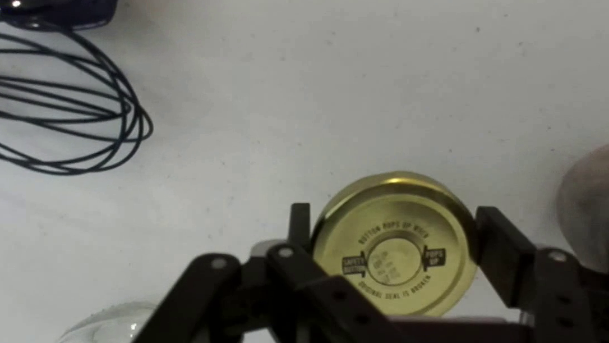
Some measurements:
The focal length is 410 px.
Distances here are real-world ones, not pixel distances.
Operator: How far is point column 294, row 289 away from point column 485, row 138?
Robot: 5 inches.
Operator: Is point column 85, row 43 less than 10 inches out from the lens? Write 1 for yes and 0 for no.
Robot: 1
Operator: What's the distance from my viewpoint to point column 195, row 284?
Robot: 4 inches.
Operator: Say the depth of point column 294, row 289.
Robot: 4 inches.
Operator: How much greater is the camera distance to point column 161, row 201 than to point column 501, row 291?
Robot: 3 inches.
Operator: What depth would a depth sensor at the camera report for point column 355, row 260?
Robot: 6 inches.
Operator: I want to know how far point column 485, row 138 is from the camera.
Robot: 7 inches.
